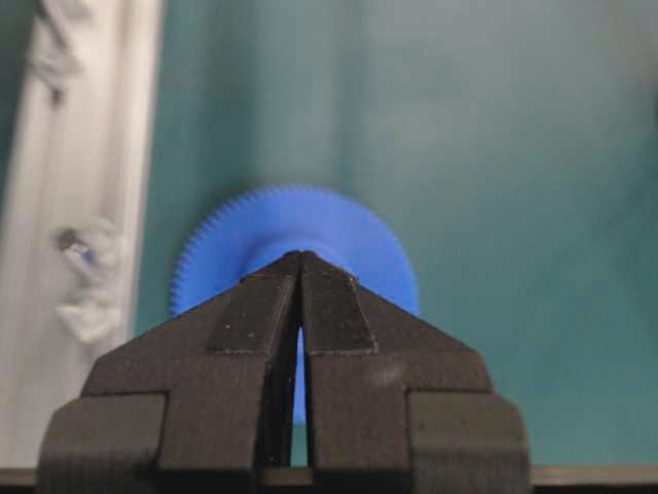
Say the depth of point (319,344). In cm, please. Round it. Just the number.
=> 10
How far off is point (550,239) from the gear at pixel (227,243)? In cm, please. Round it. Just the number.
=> 18
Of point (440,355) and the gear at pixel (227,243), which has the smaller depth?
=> point (440,355)
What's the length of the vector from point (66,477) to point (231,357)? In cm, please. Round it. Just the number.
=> 3
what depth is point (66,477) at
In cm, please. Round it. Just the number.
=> 8
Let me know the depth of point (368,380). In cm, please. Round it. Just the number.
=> 9
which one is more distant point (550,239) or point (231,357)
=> point (550,239)
